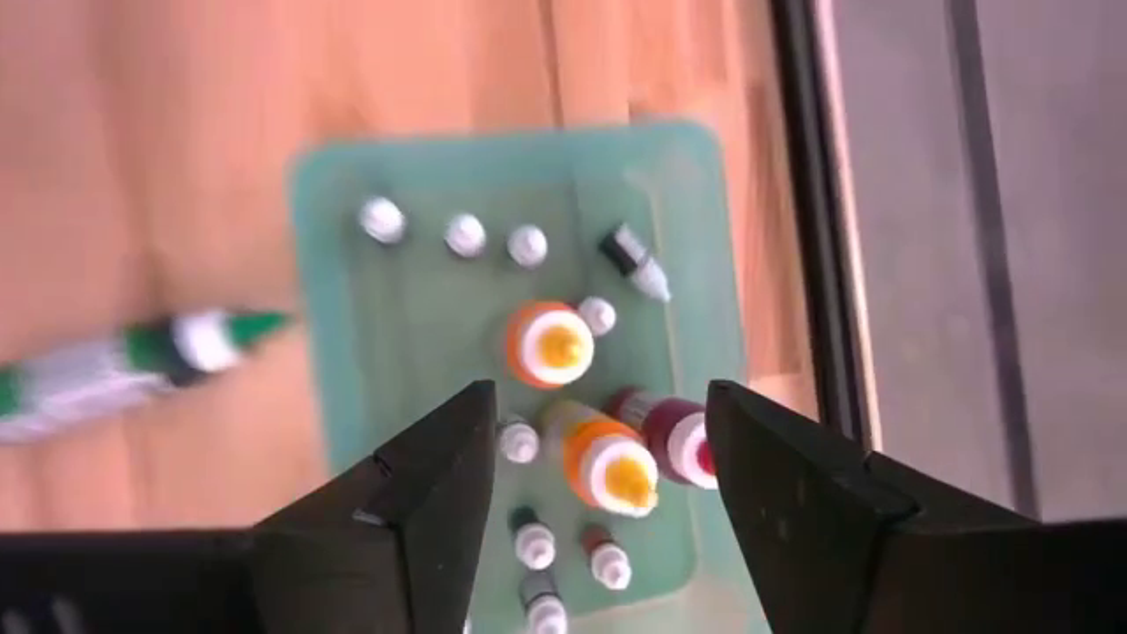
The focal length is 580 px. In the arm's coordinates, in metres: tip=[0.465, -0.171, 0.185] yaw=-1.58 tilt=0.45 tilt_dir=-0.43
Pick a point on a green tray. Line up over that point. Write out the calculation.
Green tray: pixel (678, 212)
Where the gripper would land: (538, 381)
Gap right in the image ≈ 0.093 m
Gap up in the image ≈ 0.088 m
Image right, in the arm's axes = (cos(yaw), sin(yaw)) = (cos(-1.58), sin(-1.58)) = (-0.009, -1.000)
Image up, in the arm's axes = (-sin(yaw), cos(yaw)) = (1.000, -0.009)
Move = gap right × image right + gap up × image up = 0.093 × (-0.009, -1.000) + 0.088 × (1.000, -0.009) = (0.087, -0.094) m
Goal = tip + move = (0.465, -0.171) + (0.087, -0.094) = (0.552, -0.265) m
Length of the move = √(0.087² + (-0.094)²) = 0.128 m
Lined up before the move (within 0.02 m)? 0.128 ≥ 0.02, so no
